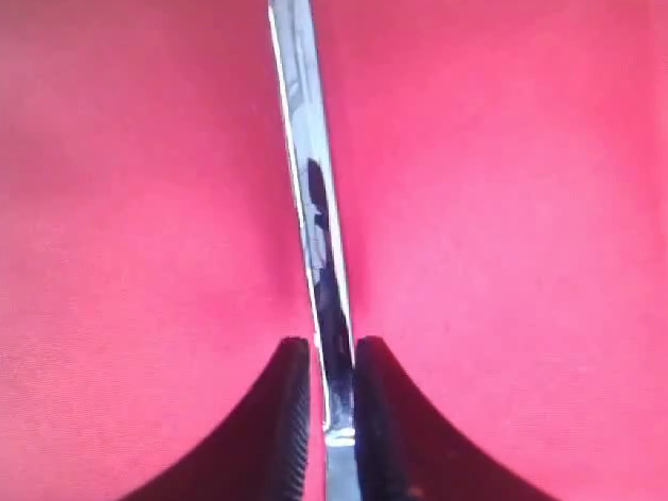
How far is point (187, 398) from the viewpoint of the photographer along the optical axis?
133 mm

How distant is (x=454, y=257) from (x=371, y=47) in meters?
0.052

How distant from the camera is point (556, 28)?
0.374ft

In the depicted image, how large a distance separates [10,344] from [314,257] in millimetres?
81

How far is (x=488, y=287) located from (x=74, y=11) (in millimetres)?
115

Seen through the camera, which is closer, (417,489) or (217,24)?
(417,489)

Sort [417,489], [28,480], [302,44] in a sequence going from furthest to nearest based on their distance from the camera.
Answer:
[28,480], [302,44], [417,489]

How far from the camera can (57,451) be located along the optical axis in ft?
0.453

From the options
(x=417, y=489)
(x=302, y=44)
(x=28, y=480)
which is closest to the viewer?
(x=417, y=489)

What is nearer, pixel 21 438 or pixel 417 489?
pixel 417 489

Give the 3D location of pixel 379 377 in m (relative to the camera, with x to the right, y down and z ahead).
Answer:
(0.008, 0.023, 0.097)

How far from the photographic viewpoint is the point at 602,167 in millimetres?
118

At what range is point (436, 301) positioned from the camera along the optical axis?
12.6 cm

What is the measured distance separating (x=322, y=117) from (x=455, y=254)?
45 mm

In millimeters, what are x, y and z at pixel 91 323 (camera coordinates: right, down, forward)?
(-60, 18, 132)

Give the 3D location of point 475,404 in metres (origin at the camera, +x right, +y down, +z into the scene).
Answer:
(0.034, 0.037, 0.129)

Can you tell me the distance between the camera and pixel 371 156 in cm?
12.1

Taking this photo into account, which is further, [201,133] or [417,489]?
[201,133]

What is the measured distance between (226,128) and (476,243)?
6.4 centimetres

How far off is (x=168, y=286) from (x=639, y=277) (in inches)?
4.38

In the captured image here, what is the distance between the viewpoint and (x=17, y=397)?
0.447ft

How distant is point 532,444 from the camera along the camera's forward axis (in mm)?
130

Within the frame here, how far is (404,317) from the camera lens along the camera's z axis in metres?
0.127
